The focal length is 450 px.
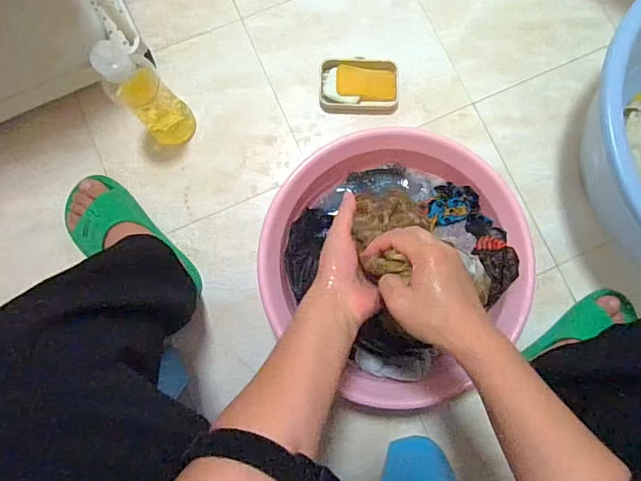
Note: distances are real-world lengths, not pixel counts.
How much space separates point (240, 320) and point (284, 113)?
1.126ft

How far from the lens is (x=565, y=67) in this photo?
2.449 feet

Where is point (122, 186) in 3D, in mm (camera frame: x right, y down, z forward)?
(-314, -90, 748)

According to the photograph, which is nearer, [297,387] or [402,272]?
[297,387]

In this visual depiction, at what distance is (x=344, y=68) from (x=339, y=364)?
514mm

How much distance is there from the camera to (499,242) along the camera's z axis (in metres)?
0.604

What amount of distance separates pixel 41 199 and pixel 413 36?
67.1cm

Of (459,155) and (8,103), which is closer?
(459,155)

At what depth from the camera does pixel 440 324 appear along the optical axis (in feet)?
1.218

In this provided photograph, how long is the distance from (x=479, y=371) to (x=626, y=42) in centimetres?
47.0

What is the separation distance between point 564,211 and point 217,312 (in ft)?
1.910

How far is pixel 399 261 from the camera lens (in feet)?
1.349

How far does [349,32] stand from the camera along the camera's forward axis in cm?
74.9

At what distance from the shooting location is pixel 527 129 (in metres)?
0.734

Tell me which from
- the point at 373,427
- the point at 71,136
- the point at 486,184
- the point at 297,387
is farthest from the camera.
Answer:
the point at 71,136

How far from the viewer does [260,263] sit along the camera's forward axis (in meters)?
0.602

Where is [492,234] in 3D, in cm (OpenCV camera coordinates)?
(24.1, -1.0, 61.8)

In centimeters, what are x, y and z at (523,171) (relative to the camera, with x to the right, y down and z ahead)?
(34.2, -11.7, 73.2)

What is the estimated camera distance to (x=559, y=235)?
0.719 meters

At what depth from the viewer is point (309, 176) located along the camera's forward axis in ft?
2.011

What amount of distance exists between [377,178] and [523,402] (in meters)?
0.414

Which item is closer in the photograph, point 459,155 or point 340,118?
point 459,155

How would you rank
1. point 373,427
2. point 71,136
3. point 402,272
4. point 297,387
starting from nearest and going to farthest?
point 297,387
point 402,272
point 373,427
point 71,136
